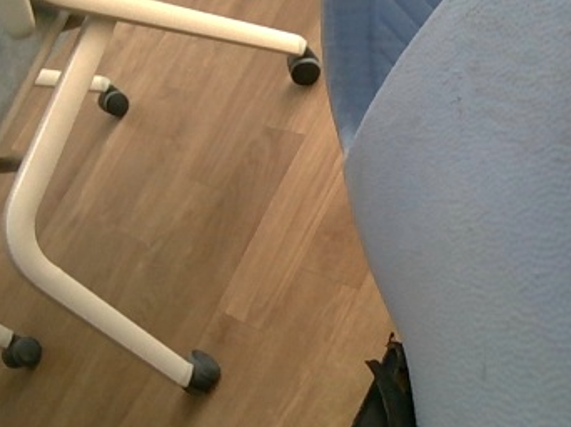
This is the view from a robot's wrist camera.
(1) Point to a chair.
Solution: (87, 7)
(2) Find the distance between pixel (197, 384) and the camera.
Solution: 827 millimeters
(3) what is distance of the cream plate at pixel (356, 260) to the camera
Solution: not in the image
